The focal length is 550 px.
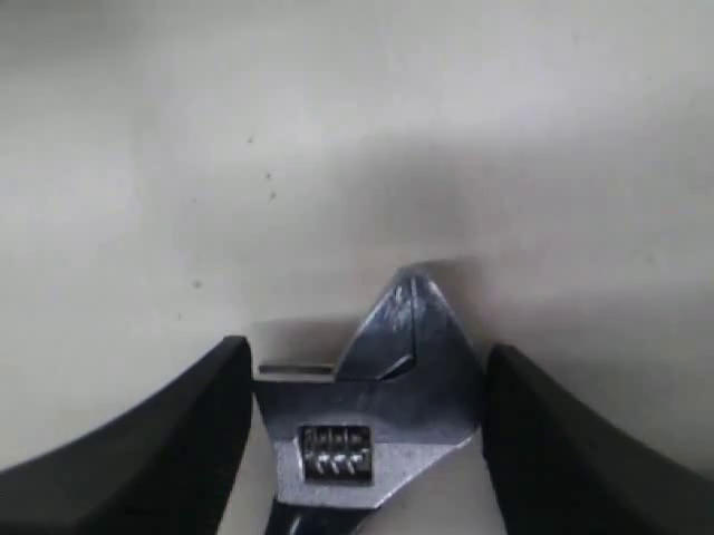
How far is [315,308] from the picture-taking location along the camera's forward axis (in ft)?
0.441

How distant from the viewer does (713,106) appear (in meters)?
0.113

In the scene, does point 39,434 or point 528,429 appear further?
point 39,434

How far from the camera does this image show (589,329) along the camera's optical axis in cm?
12.3

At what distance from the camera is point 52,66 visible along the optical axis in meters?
0.138

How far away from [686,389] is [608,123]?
6.0 cm

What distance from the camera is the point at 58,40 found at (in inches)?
5.37

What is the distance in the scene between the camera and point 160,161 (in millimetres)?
136

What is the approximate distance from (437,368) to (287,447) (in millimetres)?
49

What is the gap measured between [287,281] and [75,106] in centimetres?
6.8

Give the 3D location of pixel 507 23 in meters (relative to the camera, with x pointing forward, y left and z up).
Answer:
(0.118, -0.032, 0.047)

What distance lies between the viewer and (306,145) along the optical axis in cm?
12.9

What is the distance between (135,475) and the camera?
70 mm

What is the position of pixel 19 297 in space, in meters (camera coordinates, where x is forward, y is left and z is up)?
(0.149, 0.090, -0.014)

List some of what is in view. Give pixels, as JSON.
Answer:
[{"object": "adjustable wrench", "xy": [374, 419]}]

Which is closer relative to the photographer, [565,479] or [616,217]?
[565,479]

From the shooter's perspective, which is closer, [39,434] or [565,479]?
[565,479]

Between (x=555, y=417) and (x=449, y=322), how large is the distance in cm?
3.1
